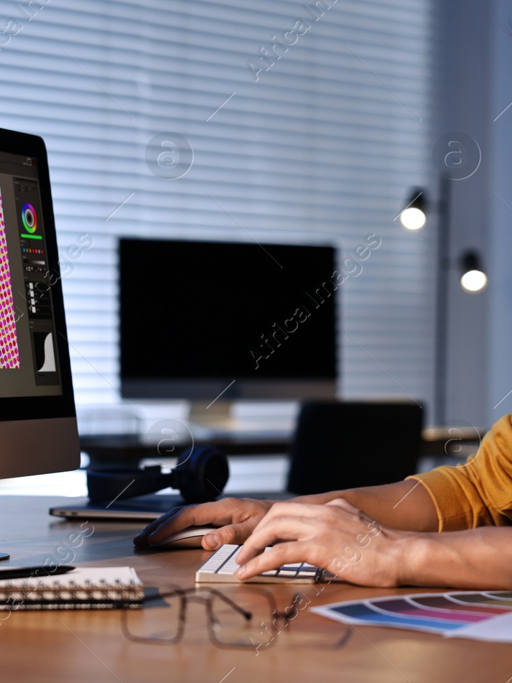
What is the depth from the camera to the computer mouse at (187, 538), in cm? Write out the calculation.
Opposite edges: (151, 546), (215, 528)
Physical span across the line of sight ~ 8.4 cm
Span in the image = sqrt((215 - 151)**2 + (546 - 528)**2) = 66 px
Focal length ~ 980 px
Distance from the camera = focal length * physical span / span in the image = 980 * 8.4 / 66 = 124.7 cm
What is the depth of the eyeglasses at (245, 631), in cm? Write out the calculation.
Opposite edges: (121, 611), (302, 611)
Physical span across the line of sight ~ 15.0 cm
Span in the image = 302 - 121 = 181 px
Distance from the camera = focal length * physical span / span in the image = 980 * 15.0 / 181 = 81.2 cm
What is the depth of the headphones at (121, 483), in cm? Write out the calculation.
Opposite edges: (87, 474), (228, 473)
Physical span across the line of sight ~ 23.7 cm
Span in the image = sqrt((228 - 87)**2 + (474 - 473)**2) = 141 px
Distance from the camera = focal length * physical span / span in the image = 980 * 23.7 / 141 = 164.7 cm
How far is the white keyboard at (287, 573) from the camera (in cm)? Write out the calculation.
Opposite edges: (195, 575), (331, 576)
Physical span across the line of sight ~ 14.0 cm
Span in the image = sqrt((331 - 195)**2 + (576 - 575)**2) = 136 px
Distance from the camera = focal length * physical span / span in the image = 980 * 14.0 / 136 = 100.9 cm
